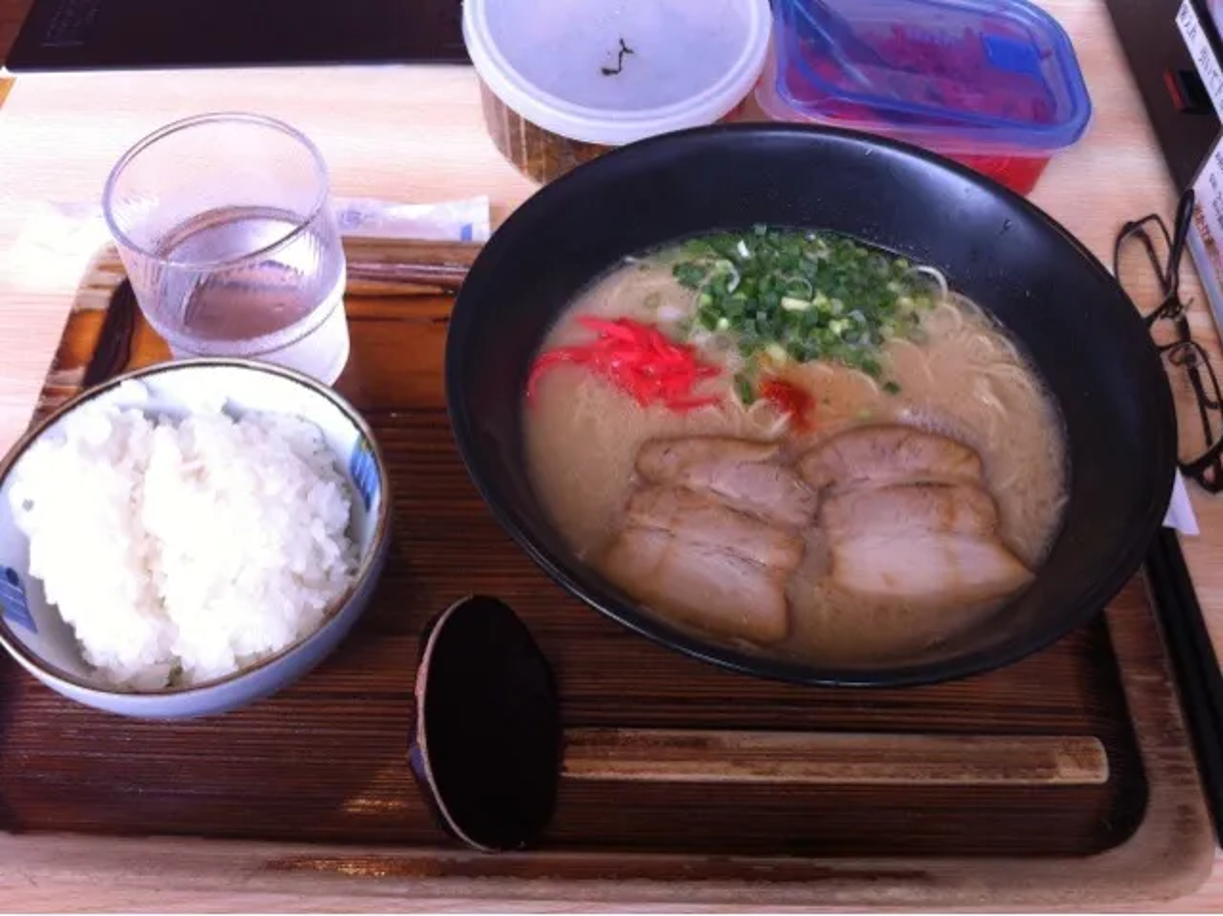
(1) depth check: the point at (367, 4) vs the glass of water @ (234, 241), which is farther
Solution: The point at (367, 4)
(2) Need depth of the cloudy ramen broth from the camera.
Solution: Approximately 19.8 inches
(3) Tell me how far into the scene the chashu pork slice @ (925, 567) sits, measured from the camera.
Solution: Approximately 17.9 inches
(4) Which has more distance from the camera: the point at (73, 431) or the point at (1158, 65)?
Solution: The point at (1158, 65)
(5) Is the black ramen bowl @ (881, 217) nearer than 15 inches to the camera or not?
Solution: No
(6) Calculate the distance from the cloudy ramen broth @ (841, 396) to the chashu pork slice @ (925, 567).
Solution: Approximately 2.8 inches
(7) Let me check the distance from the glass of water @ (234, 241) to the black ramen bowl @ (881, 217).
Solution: Approximately 8.1 inches
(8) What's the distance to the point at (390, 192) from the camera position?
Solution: Approximately 22.2 inches
